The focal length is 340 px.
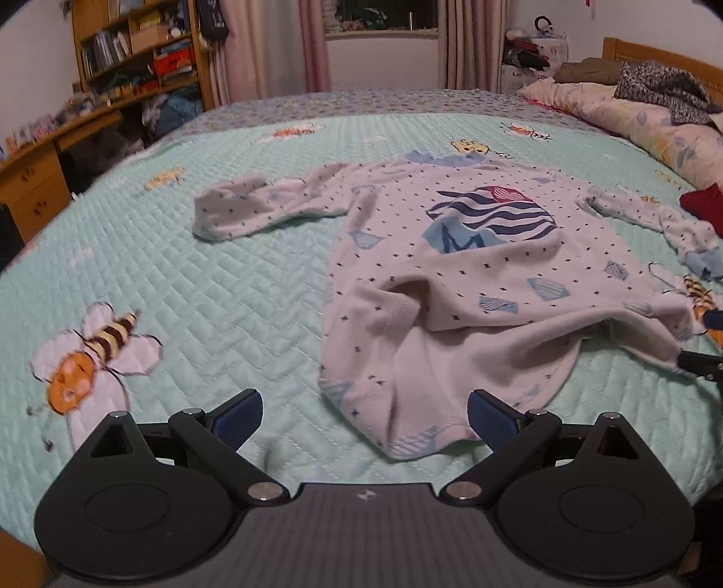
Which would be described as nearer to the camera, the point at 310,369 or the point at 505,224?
the point at 310,369

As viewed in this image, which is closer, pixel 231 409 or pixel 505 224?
pixel 231 409

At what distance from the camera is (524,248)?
26.3 centimetres

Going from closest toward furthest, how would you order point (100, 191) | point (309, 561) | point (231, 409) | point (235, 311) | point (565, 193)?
point (309, 561)
point (231, 409)
point (235, 311)
point (565, 193)
point (100, 191)

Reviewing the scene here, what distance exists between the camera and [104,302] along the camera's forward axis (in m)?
0.27

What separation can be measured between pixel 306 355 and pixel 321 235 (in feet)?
0.47

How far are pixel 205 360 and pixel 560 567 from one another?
0.22 m

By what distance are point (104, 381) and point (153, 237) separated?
23.0 cm

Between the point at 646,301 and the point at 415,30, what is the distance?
8.472ft

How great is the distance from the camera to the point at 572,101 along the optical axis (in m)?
1.01

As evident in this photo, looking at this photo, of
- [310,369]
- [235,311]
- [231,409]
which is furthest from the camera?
[235,311]

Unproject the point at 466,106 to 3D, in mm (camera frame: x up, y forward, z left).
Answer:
(713, 971, -346)

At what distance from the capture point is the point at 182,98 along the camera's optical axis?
1622mm

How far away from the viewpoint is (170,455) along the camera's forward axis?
0.08m

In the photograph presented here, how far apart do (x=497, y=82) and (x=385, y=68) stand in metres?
0.82

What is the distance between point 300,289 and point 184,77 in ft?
7.26

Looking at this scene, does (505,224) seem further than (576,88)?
No

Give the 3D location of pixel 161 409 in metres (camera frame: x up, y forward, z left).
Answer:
(-0.060, 0.178, 0.127)

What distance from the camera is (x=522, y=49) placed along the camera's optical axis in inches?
64.39

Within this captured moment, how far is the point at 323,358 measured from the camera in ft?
0.62

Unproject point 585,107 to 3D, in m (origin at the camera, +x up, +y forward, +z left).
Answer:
(0.815, 0.939, -0.872)

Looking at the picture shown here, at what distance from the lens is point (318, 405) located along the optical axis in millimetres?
184

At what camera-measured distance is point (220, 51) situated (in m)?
1.60
